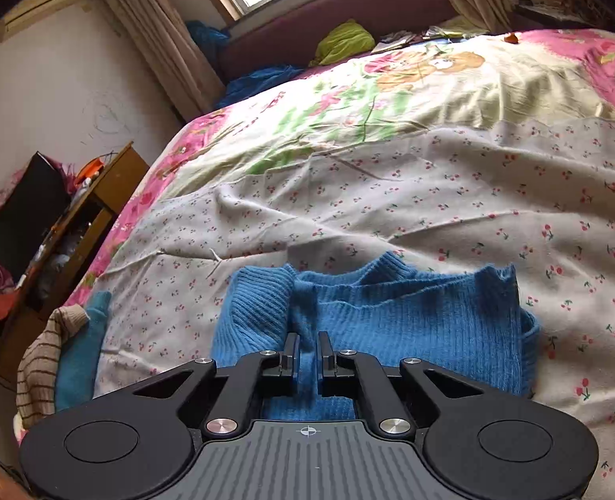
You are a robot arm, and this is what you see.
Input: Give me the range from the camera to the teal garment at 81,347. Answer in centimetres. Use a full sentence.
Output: Looking through the camera, the teal garment at 81,347 is about 41.2cm away.
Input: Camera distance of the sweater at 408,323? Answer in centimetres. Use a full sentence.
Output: The camera sees the sweater at 408,323 at a depth of 21.8cm.
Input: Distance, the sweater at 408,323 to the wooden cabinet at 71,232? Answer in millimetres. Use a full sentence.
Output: The sweater at 408,323 and the wooden cabinet at 71,232 are 1523mm apart.
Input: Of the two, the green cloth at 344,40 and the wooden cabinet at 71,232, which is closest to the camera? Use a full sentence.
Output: Of the green cloth at 344,40 and the wooden cabinet at 71,232, the lower depth value goes to the wooden cabinet.
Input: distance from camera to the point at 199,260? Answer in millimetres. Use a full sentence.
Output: The camera sees the point at 199,260 at a depth of 451mm.
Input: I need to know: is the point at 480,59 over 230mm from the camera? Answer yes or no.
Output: Yes.
